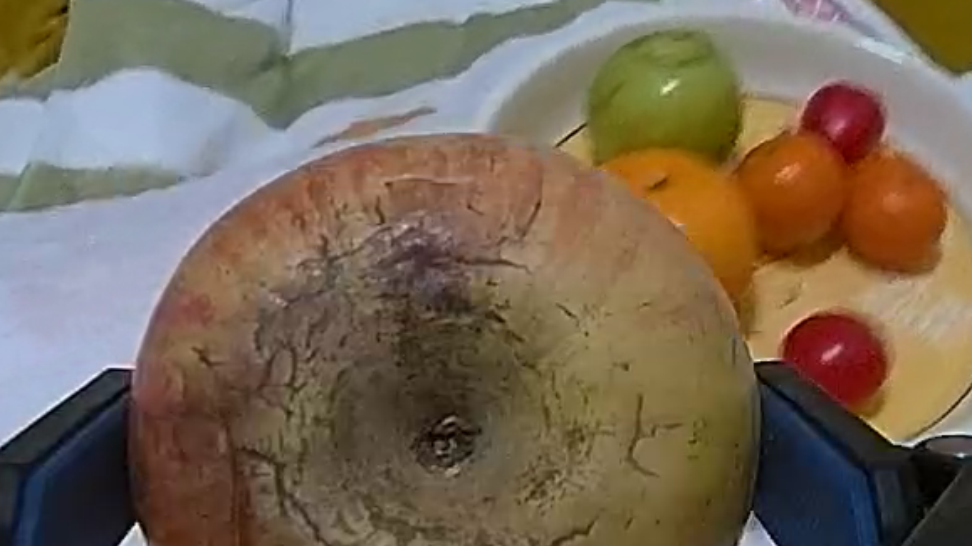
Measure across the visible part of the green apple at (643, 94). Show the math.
Real span ≈ 4.9 cm
Edges: (588, 94), (739, 94)
Apparent span = 739 − 588 = 151 px
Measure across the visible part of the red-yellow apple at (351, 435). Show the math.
Real span ≈ 6.5 cm
Edges: (130, 435), (756, 435)
Apparent span = 756 − 130 = 626 px
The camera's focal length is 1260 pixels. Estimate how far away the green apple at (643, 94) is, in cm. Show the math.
Depth = focal length × real span ÷ apparent span = 1260 × 4.9 ÷ 151 = 40.9 cm
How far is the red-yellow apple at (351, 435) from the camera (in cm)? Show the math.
Depth = focal length × real span ÷ apparent span = 1260 × 6.5 ÷ 626 = 13.1 cm
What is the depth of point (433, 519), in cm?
11.7
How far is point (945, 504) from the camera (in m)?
0.09
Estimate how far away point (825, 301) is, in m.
0.39
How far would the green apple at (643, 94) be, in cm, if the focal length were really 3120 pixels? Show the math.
Depth = focal length × real span ÷ apparent span = 3120 × 4.9 ÷ 151 = 101.2 cm
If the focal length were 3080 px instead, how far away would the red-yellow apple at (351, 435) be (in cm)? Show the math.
Depth = focal length × real span ÷ apparent span = 3080 × 6.5 ÷ 626 = 32.0 cm
